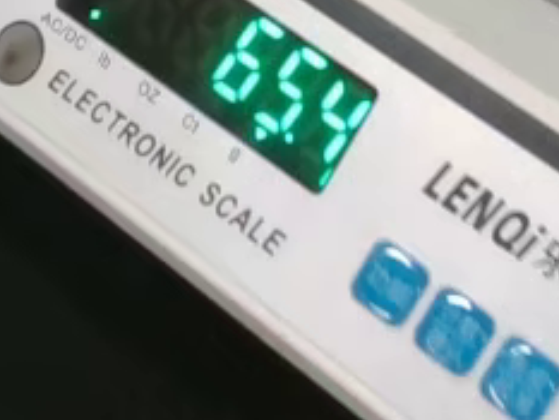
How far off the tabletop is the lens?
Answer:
314 mm
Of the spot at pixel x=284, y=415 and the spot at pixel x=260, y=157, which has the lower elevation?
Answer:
the spot at pixel x=284, y=415
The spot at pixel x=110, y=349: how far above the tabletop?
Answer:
0 mm
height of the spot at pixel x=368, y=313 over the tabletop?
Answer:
28 mm
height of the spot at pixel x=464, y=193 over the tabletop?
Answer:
42 mm
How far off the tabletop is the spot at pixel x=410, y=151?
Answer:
43 mm
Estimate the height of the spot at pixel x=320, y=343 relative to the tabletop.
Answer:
23 mm
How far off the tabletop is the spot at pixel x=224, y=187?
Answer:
29 mm
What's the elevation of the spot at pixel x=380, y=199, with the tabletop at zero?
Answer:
37 mm
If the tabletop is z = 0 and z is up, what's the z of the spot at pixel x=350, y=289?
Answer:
28 mm
